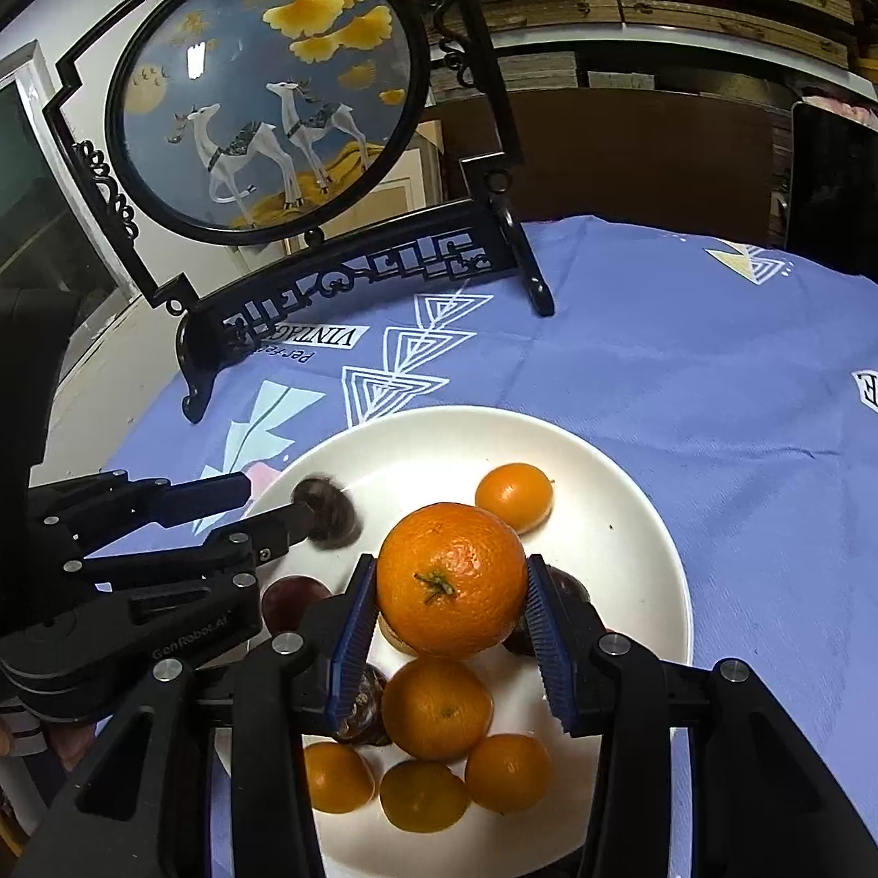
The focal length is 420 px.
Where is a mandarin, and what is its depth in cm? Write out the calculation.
Position in the image: (516, 492)
Endpoints: (488, 474), (548, 514)
Size in pixels = sqrt((548 - 488)**2 + (514 - 474)**2) = 72 px
True size ~ 3.6 cm
Distance from the camera = focal length * true size / size in pixels = 420 * 3.6 / 72 = 21.0 cm
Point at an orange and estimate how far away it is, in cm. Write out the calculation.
Position in the image: (452, 565)
Endpoints: (376, 568), (525, 591)
Size in pixels = sqrt((525 - 376)**2 + (591 - 568)**2) = 151 px
True size ~ 3.9 cm
Distance from the camera = focal length * true size / size in pixels = 420 * 3.9 / 151 = 10.8 cm
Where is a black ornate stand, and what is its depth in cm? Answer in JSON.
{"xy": [475, 236], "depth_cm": 35.2}
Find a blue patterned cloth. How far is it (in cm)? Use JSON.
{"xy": [767, 394], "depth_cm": 22.6}
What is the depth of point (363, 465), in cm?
25.2
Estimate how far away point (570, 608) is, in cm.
8.7
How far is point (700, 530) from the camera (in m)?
0.194
